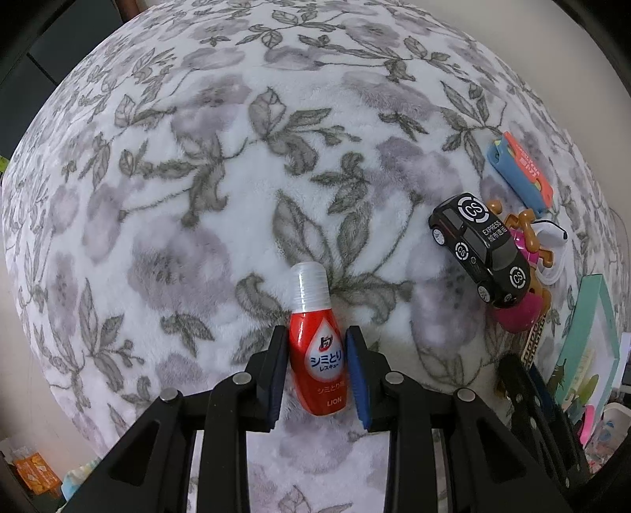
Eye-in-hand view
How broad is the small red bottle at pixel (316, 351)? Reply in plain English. I'd estimate 2.3 centimetres.
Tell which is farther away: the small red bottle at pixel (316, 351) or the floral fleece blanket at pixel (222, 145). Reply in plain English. The more distant is the floral fleece blanket.
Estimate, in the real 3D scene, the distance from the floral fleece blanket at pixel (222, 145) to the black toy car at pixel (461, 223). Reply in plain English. 14.8 centimetres
